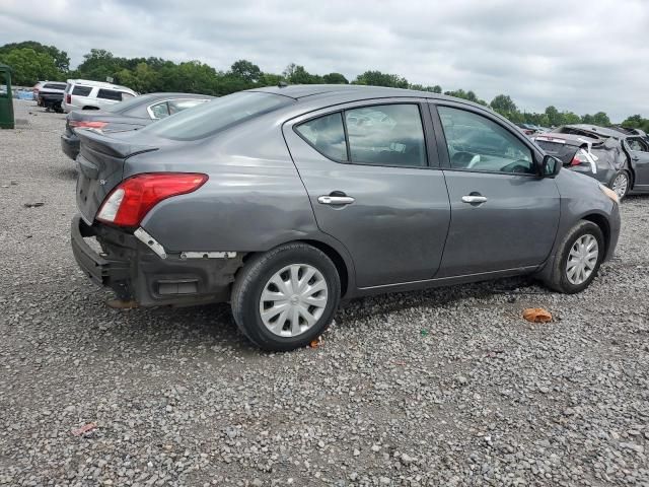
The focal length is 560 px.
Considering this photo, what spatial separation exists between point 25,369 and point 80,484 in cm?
117

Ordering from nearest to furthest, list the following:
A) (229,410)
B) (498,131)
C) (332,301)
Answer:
(229,410), (332,301), (498,131)

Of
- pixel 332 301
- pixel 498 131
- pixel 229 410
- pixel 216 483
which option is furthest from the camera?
pixel 498 131

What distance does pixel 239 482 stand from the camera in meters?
2.50

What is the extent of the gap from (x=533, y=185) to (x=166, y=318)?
3075mm

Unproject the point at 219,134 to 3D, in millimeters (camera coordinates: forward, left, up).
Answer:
(3443, 643, 668)

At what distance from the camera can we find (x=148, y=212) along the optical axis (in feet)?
10.2

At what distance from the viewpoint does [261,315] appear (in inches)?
137

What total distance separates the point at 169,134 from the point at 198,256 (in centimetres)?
99

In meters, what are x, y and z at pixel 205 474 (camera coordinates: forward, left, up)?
(2.53, 0.54, -1.04)

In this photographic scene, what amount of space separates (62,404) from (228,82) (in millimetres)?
59659

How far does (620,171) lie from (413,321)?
8946mm

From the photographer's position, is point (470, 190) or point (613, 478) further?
point (470, 190)

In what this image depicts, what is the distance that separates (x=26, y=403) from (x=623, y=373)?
359 cm

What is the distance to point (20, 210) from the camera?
24.0ft

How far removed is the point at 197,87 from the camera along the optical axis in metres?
60.3

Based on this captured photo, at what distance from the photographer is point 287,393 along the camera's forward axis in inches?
127

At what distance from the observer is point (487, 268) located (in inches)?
176

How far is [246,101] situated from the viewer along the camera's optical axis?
4.02 meters

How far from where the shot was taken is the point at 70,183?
9633 millimetres

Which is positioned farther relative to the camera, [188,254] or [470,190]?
[470,190]

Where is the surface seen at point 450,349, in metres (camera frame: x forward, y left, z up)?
(3.87, -0.87, -0.73)
